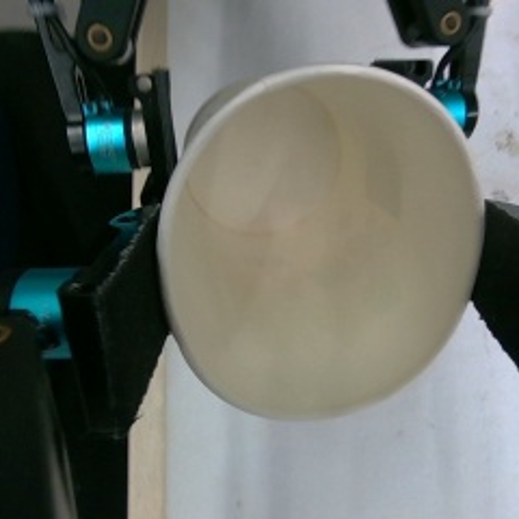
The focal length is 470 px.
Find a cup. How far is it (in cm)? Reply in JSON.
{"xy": [321, 254], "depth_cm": 13.1}
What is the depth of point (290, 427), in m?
0.195
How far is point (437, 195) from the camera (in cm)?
10.4
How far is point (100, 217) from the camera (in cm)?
31.5
